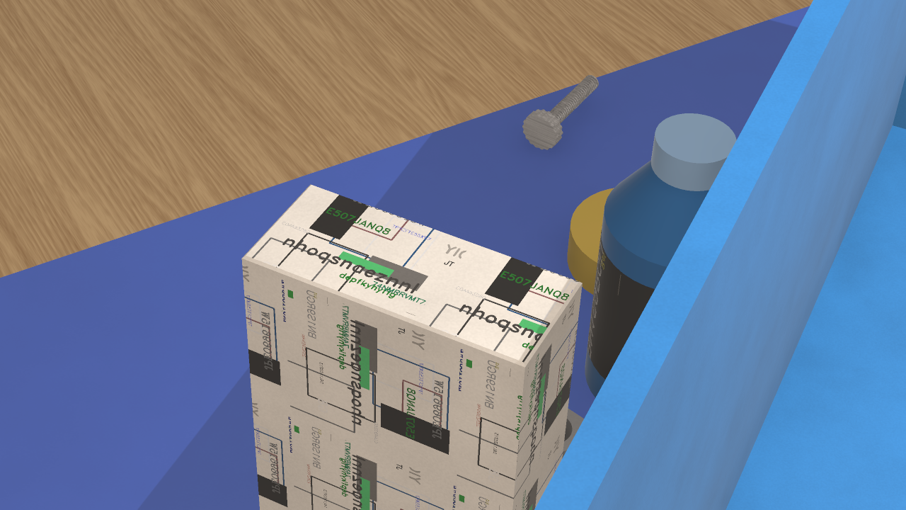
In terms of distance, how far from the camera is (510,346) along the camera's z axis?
0.439 meters

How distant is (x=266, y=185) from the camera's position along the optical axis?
6.790 feet

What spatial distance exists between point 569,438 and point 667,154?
0.121m

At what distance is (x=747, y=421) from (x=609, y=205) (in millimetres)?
97

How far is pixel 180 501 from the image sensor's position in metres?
0.629

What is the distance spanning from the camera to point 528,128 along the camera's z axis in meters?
0.796

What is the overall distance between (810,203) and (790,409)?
127 millimetres

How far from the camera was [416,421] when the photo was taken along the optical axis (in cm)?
47.0

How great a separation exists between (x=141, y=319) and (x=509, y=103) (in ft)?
5.066

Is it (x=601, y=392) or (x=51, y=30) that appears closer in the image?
(x=601, y=392)

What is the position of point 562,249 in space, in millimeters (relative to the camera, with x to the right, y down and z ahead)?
(50, -2, 745)

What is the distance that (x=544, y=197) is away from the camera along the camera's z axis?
0.772 metres

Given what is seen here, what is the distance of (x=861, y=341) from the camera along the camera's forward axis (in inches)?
27.65

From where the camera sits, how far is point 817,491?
639 mm

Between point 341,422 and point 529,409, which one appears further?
point 341,422

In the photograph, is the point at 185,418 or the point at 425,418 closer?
the point at 425,418

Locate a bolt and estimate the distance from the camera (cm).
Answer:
(548, 122), 78.6 cm

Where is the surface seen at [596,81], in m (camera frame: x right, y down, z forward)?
(0.072, -0.087, 0.823)
